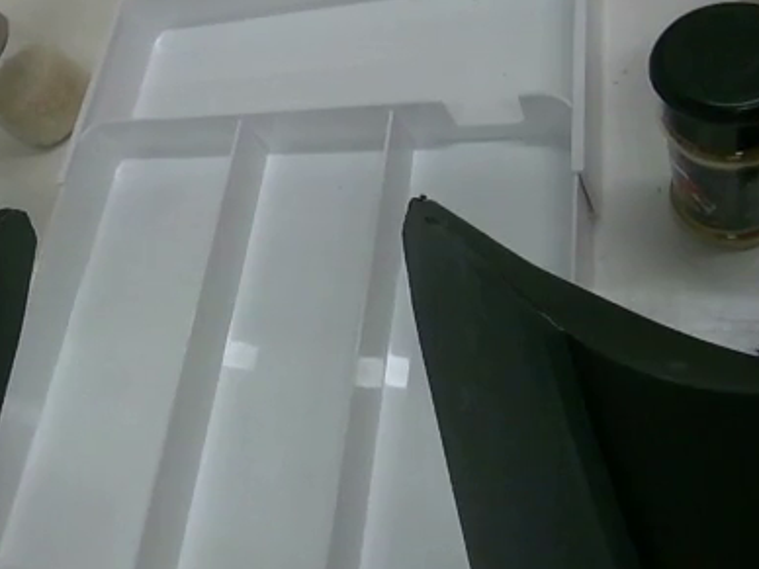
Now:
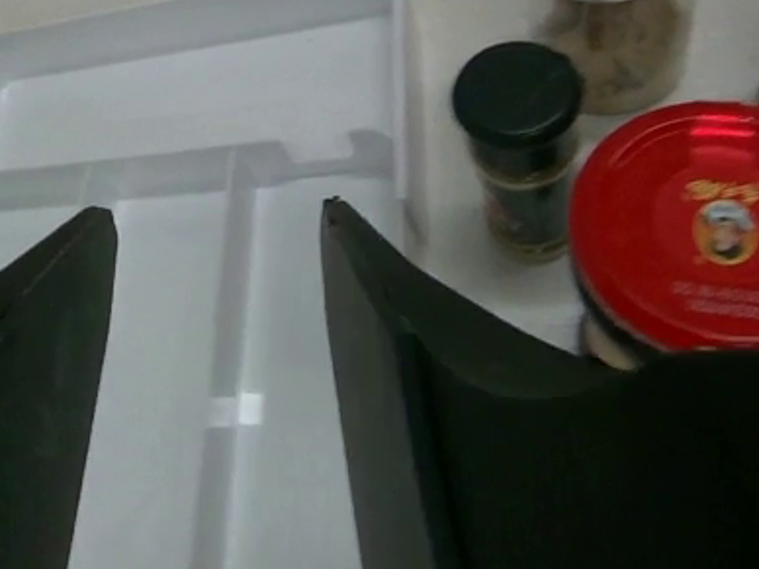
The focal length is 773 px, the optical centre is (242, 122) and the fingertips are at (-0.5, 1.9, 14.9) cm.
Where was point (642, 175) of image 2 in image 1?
out of view
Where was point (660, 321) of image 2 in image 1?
out of view
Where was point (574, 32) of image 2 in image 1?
out of view
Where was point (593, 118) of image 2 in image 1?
out of view
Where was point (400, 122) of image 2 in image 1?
[579, 88]
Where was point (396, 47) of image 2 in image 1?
[578, 7]
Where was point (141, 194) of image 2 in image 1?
[293, 149]
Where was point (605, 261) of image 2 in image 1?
out of view
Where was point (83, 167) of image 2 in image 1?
[234, 119]
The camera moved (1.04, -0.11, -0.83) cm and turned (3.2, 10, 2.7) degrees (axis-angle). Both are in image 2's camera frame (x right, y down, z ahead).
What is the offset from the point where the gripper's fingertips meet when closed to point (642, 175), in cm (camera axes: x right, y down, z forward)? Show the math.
Same point in image 1: out of view, so can't triangulate
Estimated depth: about 18.9 cm
Right of the camera = (x - centre x) * depth / focal length = (642 - 242) * 18.9 / 773 = 9.8 cm
Down from the camera = (y - centre y) * depth / focal length = (175 - 122) * 18.9 / 773 = 1.3 cm
Offset = (right, down, depth) - fingertips = (9.8, 1.3, 18.9) - (-0.5, 1.9, 14.9) = (10.3, -0.6, 4.0) cm
Would the fingertips close on that exact spot? no
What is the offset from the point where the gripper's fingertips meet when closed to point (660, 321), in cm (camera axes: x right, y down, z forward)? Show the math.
Same point in image 1: out of view, so can't triangulate
Estimated depth: about 17.2 cm
Right of the camera = (x - centre x) * depth / focal length = (660 - 242) * 17.2 / 773 = 9.3 cm
Down from the camera = (y - centre y) * depth / focal length = (321 - 122) * 17.2 / 773 = 4.4 cm
Offset = (right, down, depth) - fingertips = (9.3, 4.4, 17.2) - (-0.5, 1.9, 14.9) = (9.8, 2.5, 2.3) cm
Would the fingertips close on that exact spot? no
